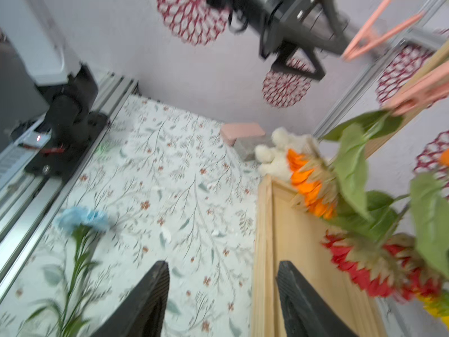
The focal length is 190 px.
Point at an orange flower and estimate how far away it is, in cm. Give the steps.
Position in the image: (313, 180)
Edge pixels: (297, 190), (330, 172)
Span in pixels = √((330 - 297)² + (190 - 172)²) = 38 px
Physical span ≈ 4.0 cm
Distance from the camera = focal length · physical span / span in pixels = 190 · 4.0 / 38 = 20.0 cm
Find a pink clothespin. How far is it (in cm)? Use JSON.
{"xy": [439, 76], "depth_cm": 17.1}
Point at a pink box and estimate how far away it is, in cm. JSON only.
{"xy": [233, 131], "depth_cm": 61.3}
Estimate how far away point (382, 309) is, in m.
0.435
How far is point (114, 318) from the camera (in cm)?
6.3
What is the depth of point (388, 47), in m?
0.572
